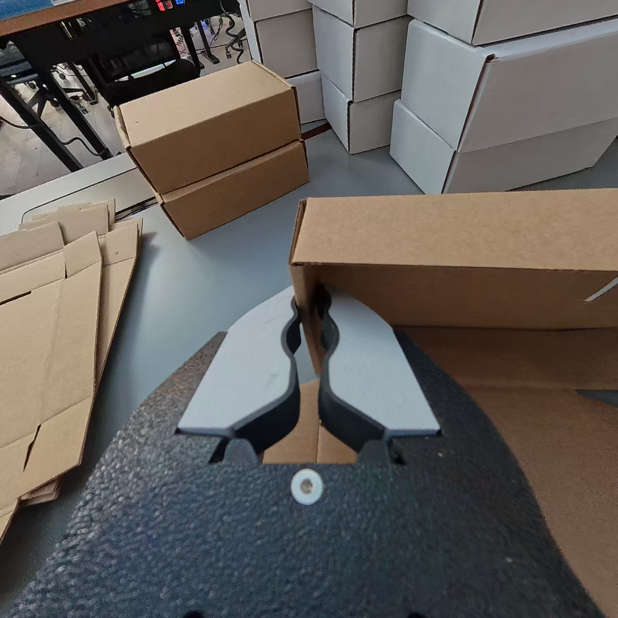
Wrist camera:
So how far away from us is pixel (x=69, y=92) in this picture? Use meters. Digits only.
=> 2.786
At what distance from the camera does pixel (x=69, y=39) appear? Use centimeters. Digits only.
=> 98.8
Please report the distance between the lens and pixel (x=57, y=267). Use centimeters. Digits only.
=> 25.5
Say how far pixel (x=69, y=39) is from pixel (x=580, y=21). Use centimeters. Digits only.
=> 160.7
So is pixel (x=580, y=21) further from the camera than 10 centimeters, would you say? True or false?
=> True
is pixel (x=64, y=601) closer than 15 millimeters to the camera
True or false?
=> False
